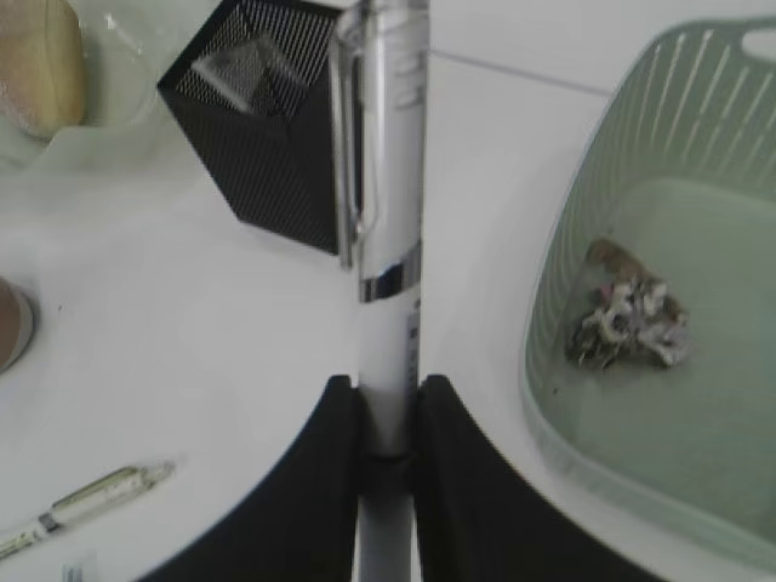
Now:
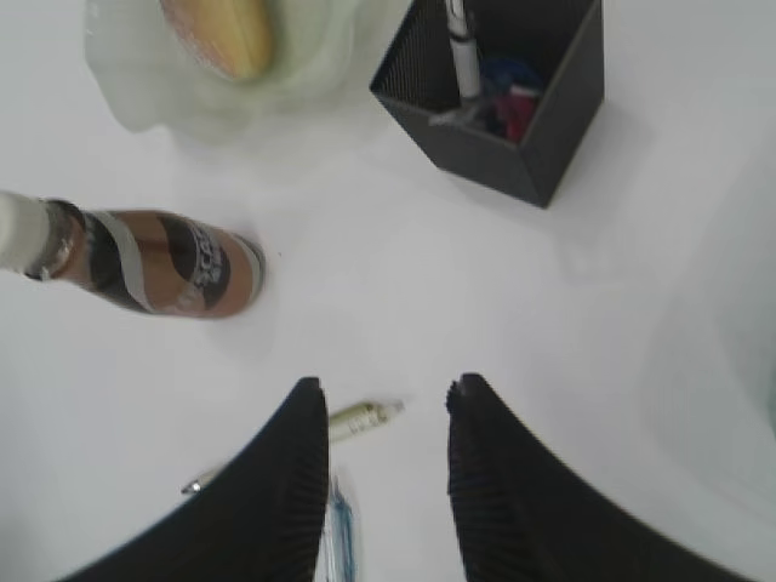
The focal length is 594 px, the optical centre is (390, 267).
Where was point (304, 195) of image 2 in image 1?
[97, 246]
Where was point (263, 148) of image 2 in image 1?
[60, 202]
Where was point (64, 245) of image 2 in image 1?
out of view
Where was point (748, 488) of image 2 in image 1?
hidden
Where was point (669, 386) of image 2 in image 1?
hidden
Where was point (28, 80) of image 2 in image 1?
out of view
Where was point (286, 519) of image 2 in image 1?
on the gripper
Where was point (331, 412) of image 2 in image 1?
[86, 481]
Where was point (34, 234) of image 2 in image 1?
out of view
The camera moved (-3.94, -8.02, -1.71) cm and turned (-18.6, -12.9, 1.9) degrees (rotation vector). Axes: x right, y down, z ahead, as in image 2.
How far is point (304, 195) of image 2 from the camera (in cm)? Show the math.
In image 1: (97, 246)
Lens distortion: small
Corrected for the turn = (97, 246) rotated by (18.6, 12.9, -1.9) degrees = (234, 61)
Disparity in y = 61 − 195 = -134 px
Pixels from centre = 61 − 267 = -206 px
Depth = (focal length × move down − pixels from centre × move ahead) ÷ disparity = (594 × (-8.02) − (-206) × (-1.71)) ÷ (-134) = (-4763.88 − 352.26) ÷ (-134) = -5116.14 ÷ (-134) = 38.2 cm
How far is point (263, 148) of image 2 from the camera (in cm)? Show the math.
In image 1: (60, 202)
Lens distortion: small
Corrected for the turn = (60, 202) rotated by (18.6, 12.9, -1.9) degrees = (194, 18)
Disparity in y = 18 − 148 = -130 px
Pixels from centre = 18 − 267 = -249 px
Depth = (focal length × move down − pixels from centre × move ahead) ÷ disparity = (594 × (-8.02) − (-249) × (-1.71)) ÷ (-130) = (-4763.88 − 425.79) ÷ (-130) = -5189.67 ÷ (-130) = 39.9 cm
